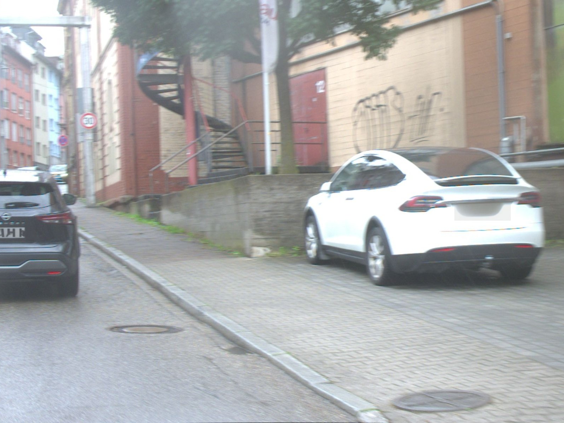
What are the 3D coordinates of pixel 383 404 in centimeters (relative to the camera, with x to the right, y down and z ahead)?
(72, 136, 857)

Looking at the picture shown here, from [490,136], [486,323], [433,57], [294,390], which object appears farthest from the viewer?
[433,57]

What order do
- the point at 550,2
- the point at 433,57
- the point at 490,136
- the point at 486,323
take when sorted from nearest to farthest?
the point at 486,323 < the point at 550,2 < the point at 490,136 < the point at 433,57

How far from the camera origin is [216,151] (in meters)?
33.6

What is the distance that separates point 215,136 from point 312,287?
59.4ft

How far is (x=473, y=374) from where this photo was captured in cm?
949

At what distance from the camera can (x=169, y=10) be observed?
67.0ft

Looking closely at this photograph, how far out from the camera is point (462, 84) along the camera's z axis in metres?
26.0

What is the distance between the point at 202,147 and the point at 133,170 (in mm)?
3791

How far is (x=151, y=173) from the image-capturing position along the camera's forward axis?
120 feet

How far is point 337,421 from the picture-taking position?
822cm

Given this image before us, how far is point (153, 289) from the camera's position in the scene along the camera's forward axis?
17.4 meters

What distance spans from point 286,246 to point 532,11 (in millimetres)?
8045

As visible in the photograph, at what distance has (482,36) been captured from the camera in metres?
25.3

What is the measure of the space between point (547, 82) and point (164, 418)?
16.7 m

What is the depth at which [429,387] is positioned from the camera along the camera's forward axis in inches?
358

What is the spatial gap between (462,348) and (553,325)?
1.85 m

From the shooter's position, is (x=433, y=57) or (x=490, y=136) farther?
(x=433, y=57)

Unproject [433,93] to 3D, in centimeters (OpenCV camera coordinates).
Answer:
(340, -262, 2708)

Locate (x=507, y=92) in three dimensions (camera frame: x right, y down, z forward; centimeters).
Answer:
(457, -241, 2454)

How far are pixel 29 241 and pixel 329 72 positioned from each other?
60.9 feet

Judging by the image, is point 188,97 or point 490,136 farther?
point 188,97
